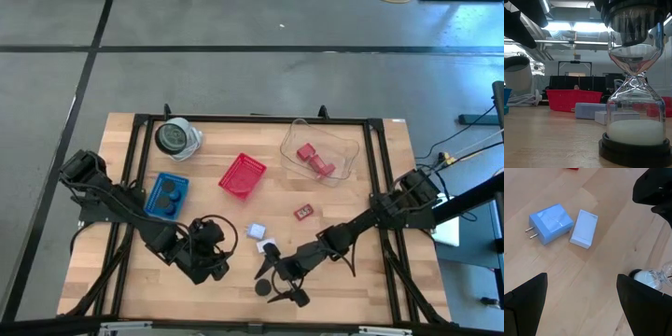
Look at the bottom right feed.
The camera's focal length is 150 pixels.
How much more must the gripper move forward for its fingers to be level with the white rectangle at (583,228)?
~15.8 centimetres
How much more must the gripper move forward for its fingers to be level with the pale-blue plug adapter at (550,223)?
~13.3 centimetres
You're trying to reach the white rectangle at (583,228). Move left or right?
right
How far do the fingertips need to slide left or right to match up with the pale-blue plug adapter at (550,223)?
3.6 centimetres left
